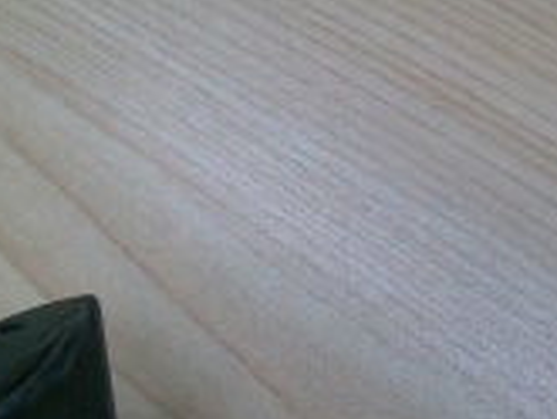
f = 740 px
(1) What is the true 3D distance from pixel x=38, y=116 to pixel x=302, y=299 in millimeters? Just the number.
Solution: 57
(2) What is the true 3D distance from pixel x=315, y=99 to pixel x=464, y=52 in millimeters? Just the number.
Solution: 27
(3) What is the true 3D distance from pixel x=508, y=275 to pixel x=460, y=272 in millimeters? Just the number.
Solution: 7
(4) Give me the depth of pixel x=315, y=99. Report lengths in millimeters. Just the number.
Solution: 125
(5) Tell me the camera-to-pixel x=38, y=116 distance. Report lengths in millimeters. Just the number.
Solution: 131
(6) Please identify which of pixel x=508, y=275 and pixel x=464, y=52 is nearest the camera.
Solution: pixel x=508, y=275
